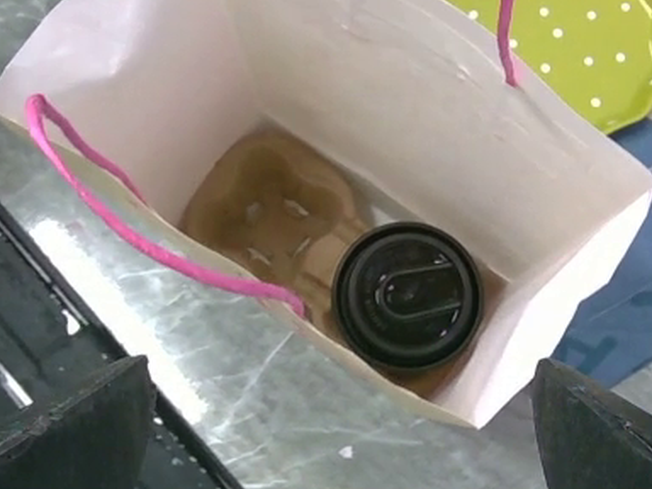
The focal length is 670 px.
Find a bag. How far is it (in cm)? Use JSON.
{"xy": [223, 26], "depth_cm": 32.7}
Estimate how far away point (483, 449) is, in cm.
48.9
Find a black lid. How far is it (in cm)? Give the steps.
Pixel: (408, 284)
Endpoints: (333, 296), (481, 296)
Size in the image = 481 − 333 = 148 px
True size ≈ 8.6 cm
Distance from the camera = focal length × true size / size in the image = 670 × 8.6 / 148 = 38.9 cm
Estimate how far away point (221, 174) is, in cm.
47.2
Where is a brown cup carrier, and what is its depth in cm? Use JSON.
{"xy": [272, 207], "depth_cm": 49.1}
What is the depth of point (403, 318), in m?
0.379
